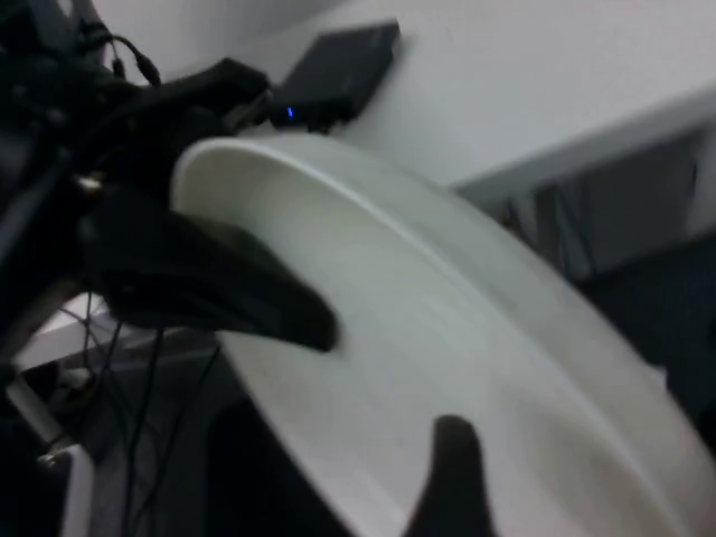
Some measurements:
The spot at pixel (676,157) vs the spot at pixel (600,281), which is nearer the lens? the spot at pixel (600,281)
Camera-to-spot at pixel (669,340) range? 0.559 m
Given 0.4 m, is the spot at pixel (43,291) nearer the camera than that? yes
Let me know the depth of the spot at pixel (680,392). 0.522 m
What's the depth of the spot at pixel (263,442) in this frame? 0.581 m
